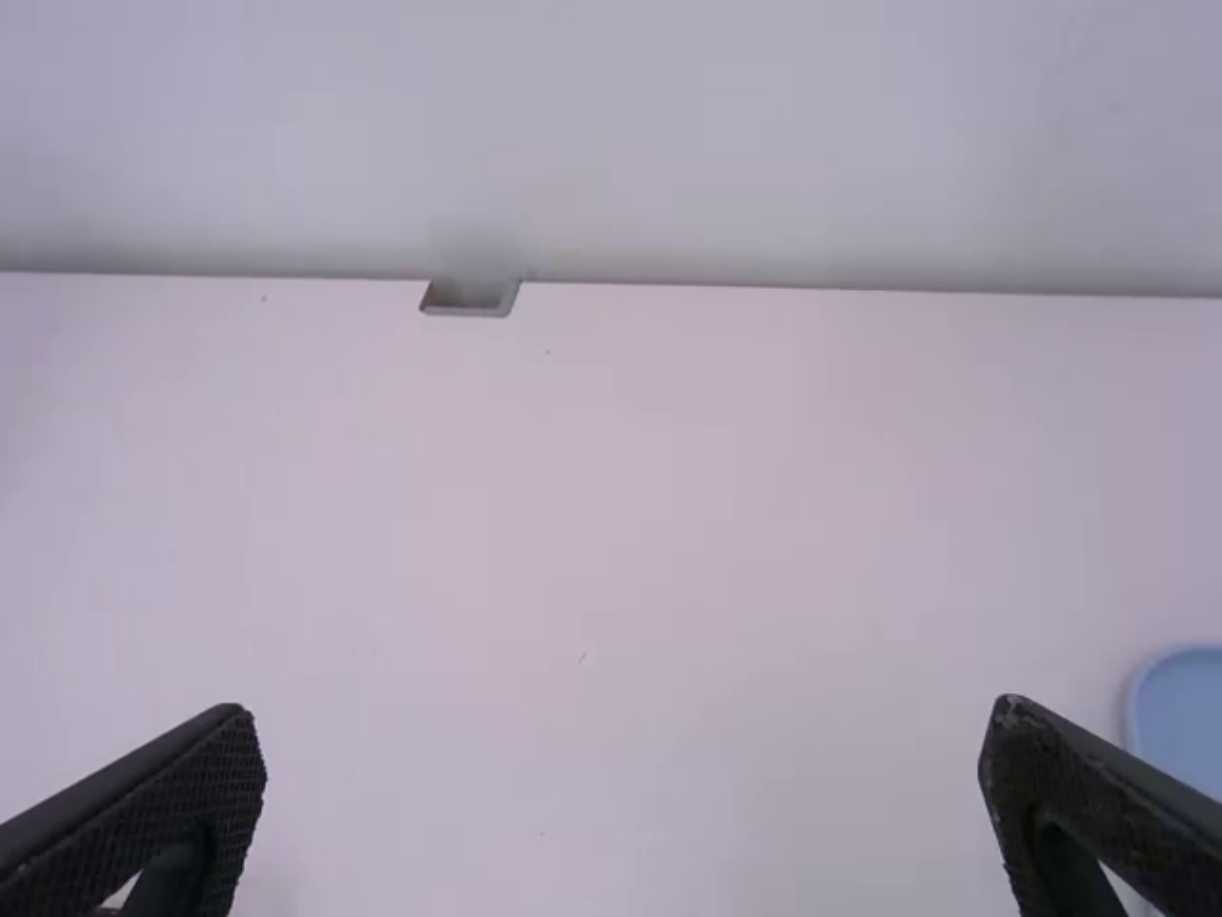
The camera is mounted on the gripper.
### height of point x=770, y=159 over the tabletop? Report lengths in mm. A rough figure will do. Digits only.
71

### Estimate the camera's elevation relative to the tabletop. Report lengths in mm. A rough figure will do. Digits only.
332

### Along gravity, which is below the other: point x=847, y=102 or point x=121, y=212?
point x=121, y=212

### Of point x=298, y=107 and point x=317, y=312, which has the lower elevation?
point x=317, y=312

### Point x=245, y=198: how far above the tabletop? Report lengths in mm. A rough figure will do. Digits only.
49

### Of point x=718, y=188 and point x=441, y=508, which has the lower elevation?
point x=441, y=508

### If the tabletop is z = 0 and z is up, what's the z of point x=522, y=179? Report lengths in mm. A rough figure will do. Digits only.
60

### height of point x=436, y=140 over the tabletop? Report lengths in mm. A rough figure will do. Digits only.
87

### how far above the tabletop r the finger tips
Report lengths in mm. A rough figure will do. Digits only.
234

